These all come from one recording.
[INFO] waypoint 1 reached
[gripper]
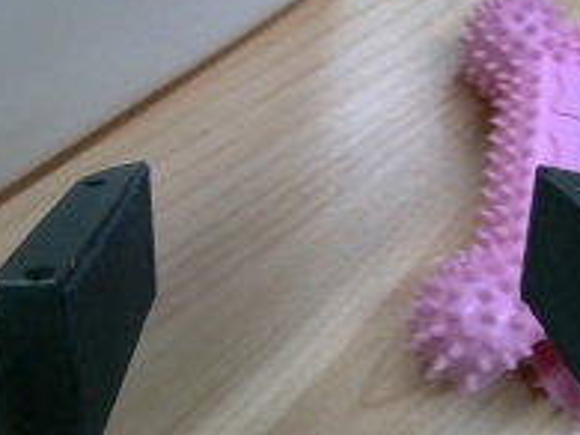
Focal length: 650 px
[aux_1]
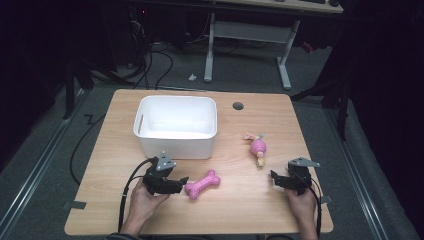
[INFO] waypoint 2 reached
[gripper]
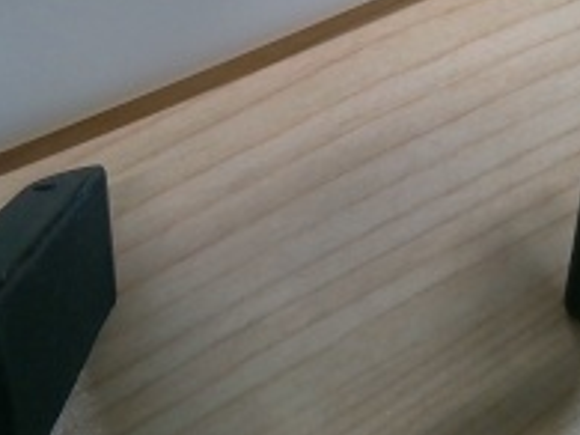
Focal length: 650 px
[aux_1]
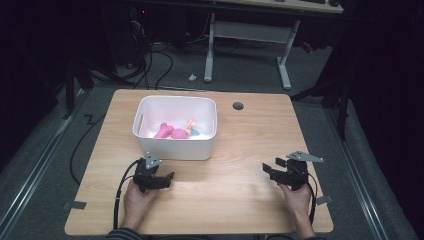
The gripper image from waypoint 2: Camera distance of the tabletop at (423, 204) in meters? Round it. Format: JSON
{"value_m": 0.11}
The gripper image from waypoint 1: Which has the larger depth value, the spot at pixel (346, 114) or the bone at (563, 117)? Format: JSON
{"value": "spot at pixel (346, 114)"}
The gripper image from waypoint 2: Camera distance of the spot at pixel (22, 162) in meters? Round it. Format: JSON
{"value_m": 0.12}
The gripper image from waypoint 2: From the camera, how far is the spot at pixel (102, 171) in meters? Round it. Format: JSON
{"value_m": 0.09}
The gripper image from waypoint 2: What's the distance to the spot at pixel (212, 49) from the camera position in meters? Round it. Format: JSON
{"value_m": 0.11}
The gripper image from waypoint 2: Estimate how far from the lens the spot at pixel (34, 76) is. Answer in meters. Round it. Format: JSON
{"value_m": 0.09}
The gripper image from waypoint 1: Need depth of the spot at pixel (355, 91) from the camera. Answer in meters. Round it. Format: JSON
{"value_m": 0.20}
